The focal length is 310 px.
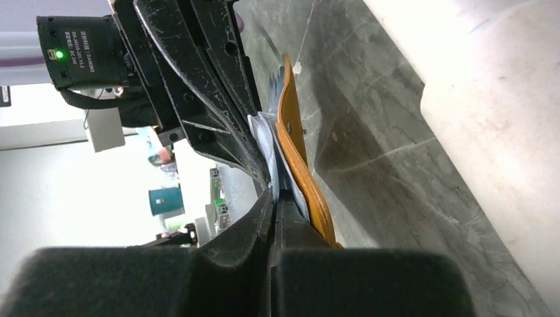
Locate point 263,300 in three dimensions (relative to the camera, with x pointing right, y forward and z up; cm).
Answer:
(-0.3, 6.4, -3.0)

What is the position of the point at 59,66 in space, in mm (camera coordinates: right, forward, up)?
(-163, 229, 68)

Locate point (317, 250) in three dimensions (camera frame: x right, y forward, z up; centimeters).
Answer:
(0.4, 3.3, -1.0)

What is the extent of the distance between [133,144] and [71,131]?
1.781 ft

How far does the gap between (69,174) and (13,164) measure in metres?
0.483

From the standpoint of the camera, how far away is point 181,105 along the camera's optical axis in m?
0.201

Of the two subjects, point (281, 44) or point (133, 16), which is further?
point (281, 44)

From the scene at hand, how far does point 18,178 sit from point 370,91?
3576mm

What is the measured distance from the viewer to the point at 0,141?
2759 millimetres

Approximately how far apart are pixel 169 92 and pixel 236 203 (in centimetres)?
52.1

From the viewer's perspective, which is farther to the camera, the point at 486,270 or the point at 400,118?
the point at 400,118

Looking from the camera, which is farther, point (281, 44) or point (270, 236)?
point (281, 44)

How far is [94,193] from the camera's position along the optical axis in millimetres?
2870

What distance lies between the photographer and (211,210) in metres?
1.110

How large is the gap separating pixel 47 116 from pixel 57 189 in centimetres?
66.2

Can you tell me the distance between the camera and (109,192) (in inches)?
114.39

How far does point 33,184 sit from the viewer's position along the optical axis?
110.52 inches

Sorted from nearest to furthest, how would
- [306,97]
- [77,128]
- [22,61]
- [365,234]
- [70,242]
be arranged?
[365,234] → [306,97] → [22,61] → [70,242] → [77,128]

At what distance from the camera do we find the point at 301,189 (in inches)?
4.78

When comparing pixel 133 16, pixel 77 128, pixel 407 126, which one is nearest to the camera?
pixel 407 126

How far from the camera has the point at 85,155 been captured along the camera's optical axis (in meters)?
3.023

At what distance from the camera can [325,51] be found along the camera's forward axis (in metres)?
0.217

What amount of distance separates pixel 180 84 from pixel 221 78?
3.4cm
